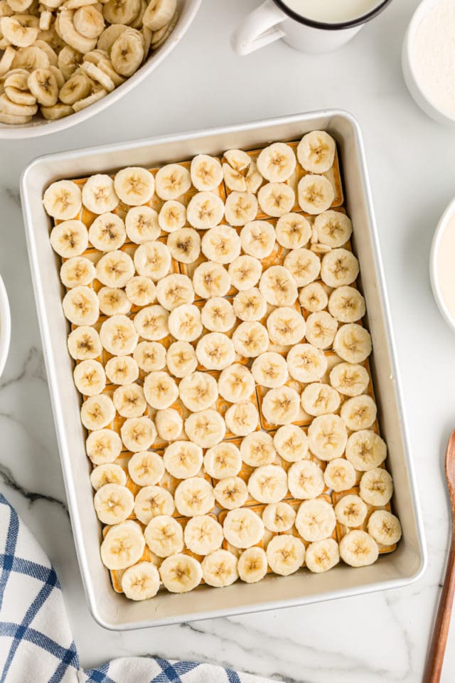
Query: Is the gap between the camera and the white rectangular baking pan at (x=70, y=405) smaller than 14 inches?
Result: no
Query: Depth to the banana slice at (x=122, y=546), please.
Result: Around 28.7 inches.
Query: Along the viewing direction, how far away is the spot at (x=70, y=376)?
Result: Depth: 28.7 inches.
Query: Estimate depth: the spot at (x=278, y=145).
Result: Maybe 28.5 inches.
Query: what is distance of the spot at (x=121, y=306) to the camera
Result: Depth: 28.7 inches.
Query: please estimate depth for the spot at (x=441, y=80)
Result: That's 28.8 inches.
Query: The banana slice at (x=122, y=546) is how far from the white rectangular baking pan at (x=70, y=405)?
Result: roughly 4.3 inches
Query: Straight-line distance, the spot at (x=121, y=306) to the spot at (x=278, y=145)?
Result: 6.4 inches or so.
